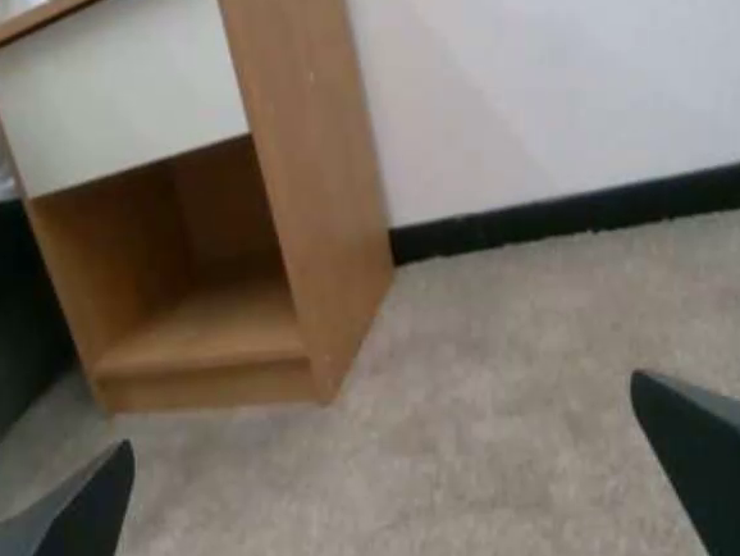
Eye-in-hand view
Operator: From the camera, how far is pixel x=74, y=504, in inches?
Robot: From where the picture was taken, pixel x=74, y=504 is about 3.9 inches away.
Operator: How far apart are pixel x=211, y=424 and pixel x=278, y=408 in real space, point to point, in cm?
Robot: Pixel x=211, y=424 and pixel x=278, y=408 are 9.3 centimeters apart.
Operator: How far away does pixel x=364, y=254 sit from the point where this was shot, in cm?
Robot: Seen from the camera, pixel x=364, y=254 lies at a depth of 91.0 centimeters.
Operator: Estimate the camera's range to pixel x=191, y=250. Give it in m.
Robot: In camera coordinates, pixel x=191, y=250 has a depth of 1.124 meters.
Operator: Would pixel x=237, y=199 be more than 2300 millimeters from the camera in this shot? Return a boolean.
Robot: false
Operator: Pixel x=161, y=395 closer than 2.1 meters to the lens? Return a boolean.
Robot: true
